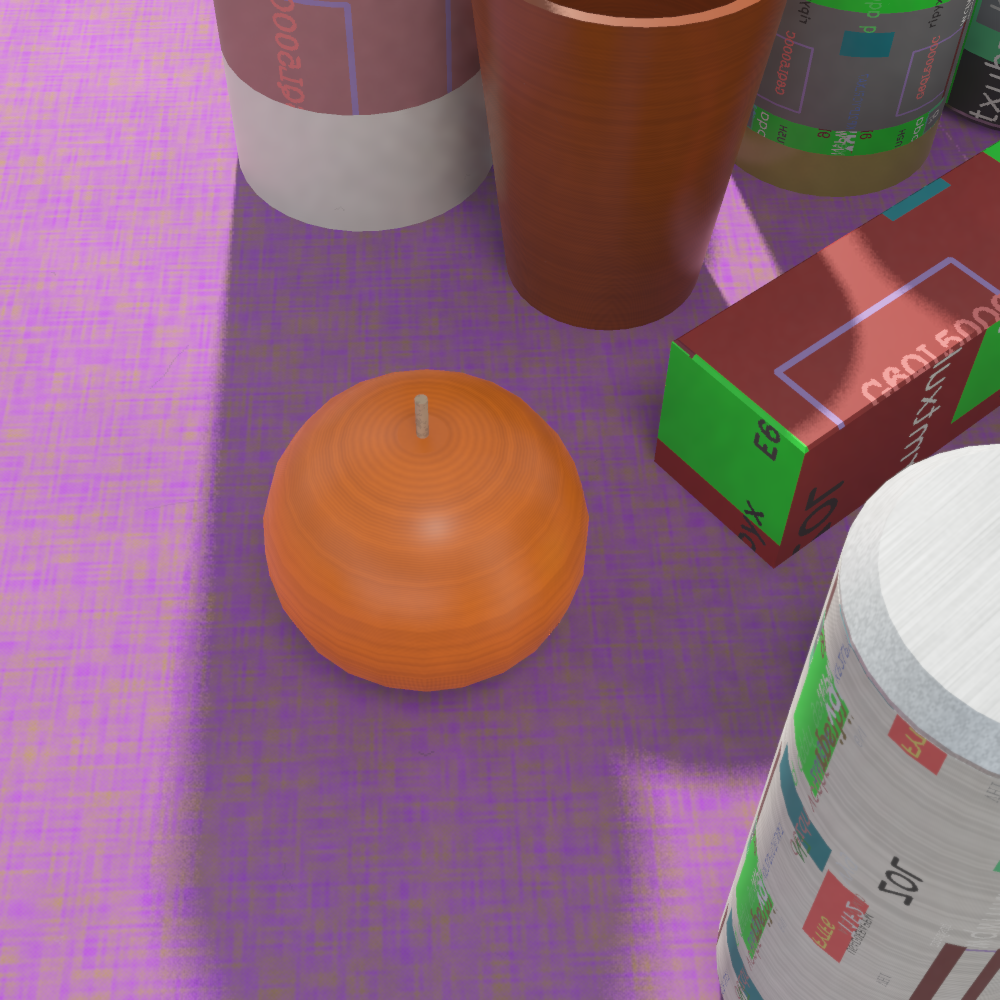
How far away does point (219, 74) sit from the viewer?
0.464 metres

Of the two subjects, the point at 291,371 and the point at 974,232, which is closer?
the point at 974,232

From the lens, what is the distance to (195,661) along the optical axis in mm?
335

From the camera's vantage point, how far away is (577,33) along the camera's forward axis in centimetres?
31.6

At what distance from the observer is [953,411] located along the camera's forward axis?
363 mm

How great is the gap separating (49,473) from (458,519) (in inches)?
5.12

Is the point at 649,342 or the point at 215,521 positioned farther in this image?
the point at 649,342

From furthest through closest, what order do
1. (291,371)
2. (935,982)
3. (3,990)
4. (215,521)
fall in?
(291,371) → (215,521) → (3,990) → (935,982)

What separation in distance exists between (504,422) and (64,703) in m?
0.116

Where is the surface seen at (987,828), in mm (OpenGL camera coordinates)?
(60, -40, -186)

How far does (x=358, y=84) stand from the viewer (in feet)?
1.254

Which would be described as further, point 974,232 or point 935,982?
point 974,232

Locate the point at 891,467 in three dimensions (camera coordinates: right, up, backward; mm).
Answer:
(93, 8, -360)

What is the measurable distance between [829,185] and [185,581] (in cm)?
21.5

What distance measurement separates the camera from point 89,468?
0.369m

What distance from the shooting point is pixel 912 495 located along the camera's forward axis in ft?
0.644

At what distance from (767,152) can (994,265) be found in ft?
0.315

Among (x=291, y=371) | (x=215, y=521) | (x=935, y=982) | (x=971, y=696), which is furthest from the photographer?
(x=291, y=371)

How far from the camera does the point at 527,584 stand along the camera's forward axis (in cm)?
29.4

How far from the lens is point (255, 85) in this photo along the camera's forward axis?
0.394 m

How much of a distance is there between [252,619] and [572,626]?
0.073 m

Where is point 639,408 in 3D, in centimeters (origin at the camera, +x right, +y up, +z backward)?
(3.5, 2.3, -38.3)
